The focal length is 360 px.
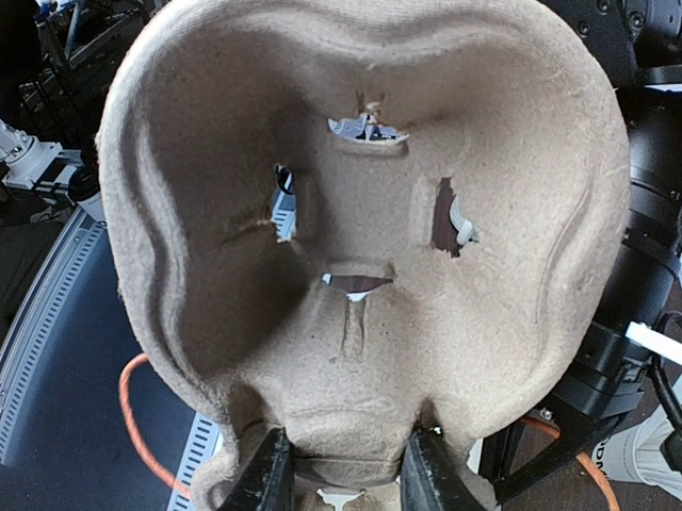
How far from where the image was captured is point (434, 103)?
73 mm

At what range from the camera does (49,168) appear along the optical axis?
67.3 centimetres

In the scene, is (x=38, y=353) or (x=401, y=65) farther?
(x=38, y=353)

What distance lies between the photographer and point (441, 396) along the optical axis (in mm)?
88

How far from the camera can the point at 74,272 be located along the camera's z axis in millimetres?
544

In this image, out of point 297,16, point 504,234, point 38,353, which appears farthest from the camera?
point 38,353

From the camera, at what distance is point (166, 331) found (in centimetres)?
7.4

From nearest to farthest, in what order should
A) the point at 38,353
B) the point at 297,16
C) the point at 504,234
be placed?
1. the point at 297,16
2. the point at 504,234
3. the point at 38,353

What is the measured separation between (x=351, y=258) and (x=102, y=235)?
2.214 ft

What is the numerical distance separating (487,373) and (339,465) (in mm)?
46

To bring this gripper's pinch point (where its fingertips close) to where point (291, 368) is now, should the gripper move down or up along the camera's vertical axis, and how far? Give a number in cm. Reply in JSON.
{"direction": "up", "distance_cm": 2.4}

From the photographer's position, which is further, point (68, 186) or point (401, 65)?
point (68, 186)

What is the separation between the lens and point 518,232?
0.246 ft

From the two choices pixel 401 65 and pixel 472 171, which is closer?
pixel 401 65

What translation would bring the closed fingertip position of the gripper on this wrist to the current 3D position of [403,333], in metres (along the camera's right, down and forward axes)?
(0.014, -0.032, 0.005)

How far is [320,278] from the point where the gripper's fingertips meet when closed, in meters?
0.050

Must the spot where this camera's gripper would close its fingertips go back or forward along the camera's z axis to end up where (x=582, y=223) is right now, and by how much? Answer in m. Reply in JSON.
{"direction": "back", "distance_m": 0.030}

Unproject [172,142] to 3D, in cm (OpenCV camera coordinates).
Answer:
(-3.5, -2.2, 6.4)

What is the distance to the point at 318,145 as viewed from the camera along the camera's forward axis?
0.300 feet

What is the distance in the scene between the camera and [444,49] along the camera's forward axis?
5.5 cm

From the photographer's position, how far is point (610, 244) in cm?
6.1

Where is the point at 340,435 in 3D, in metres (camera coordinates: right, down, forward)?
(-0.001, 0.045, 0.082)

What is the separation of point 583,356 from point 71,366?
2.116 ft

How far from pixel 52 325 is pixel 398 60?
2.293 ft

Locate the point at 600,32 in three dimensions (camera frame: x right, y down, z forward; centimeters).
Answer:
(9.0, -7.8, 8.9)

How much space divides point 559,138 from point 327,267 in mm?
71

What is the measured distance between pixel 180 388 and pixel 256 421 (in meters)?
0.023
